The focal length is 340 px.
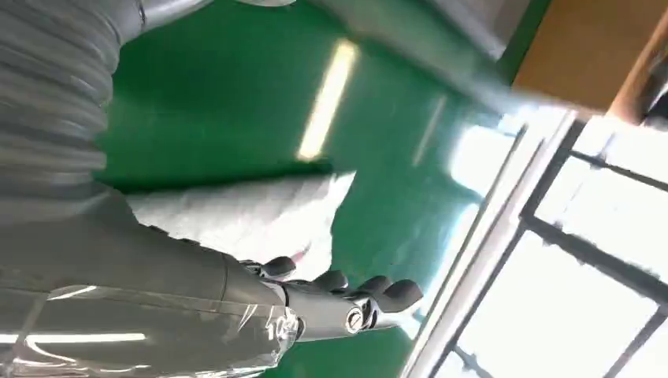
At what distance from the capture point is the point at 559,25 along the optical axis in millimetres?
393
